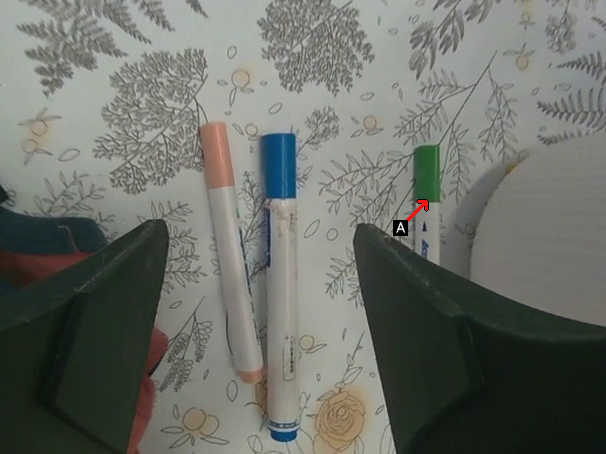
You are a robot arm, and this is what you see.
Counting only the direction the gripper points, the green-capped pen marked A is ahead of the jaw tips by 0.062 metres.
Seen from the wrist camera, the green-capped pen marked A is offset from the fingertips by 0.086 metres to the right.
